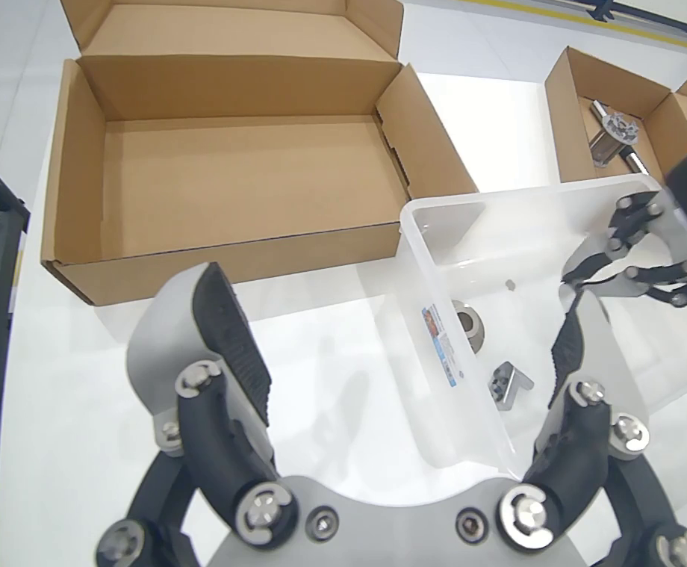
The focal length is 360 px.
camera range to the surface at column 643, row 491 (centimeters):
6.7
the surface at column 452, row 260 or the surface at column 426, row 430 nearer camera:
surface at column 426, row 430
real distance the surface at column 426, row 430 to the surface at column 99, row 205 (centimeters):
33.6
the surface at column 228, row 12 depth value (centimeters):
44.9
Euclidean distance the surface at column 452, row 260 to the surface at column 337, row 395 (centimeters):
17.7
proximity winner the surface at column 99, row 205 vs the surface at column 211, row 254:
surface at column 211, row 254
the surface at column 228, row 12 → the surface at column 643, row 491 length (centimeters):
58.5
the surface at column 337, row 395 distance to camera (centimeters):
28.6
